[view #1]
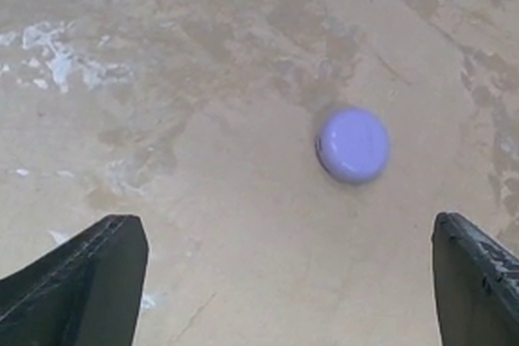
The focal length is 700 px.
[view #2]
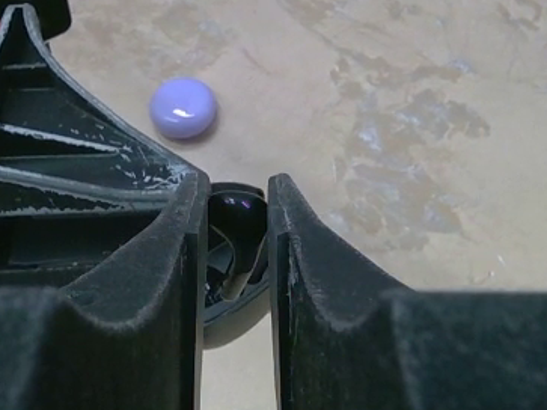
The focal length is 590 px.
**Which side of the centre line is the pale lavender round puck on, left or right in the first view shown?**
right

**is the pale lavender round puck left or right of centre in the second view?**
left

